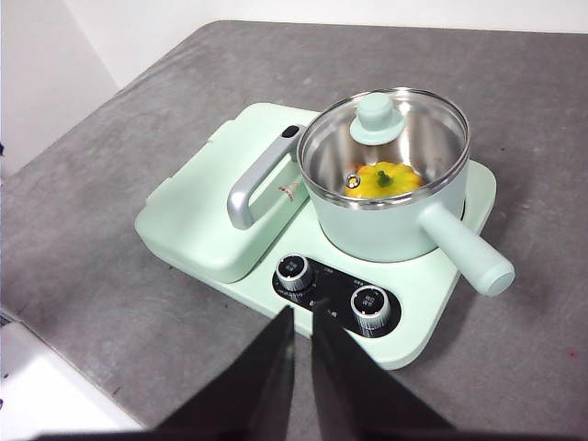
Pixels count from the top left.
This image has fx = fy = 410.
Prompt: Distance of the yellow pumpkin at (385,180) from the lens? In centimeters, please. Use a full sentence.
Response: The estimated depth of the yellow pumpkin at (385,180) from the camera is 39.8 centimetres.

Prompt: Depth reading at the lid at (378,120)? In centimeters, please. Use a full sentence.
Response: The lid at (378,120) has a depth from the camera of 36.2 centimetres.

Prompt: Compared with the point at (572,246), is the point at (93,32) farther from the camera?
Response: Yes.

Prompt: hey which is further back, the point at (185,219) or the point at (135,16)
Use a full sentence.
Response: Between the point at (185,219) and the point at (135,16), the object deeper in the scene is the point at (135,16).

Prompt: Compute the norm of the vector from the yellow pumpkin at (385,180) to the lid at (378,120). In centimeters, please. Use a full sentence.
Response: The yellow pumpkin at (385,180) and the lid at (378,120) are 6.2 centimetres apart.

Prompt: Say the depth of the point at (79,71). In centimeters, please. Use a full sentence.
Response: The z-distance from the camera to the point at (79,71) is 140.1 centimetres.

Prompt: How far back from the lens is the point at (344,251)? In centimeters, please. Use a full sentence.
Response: The camera is separated from the point at (344,251) by 42.4 centimetres.

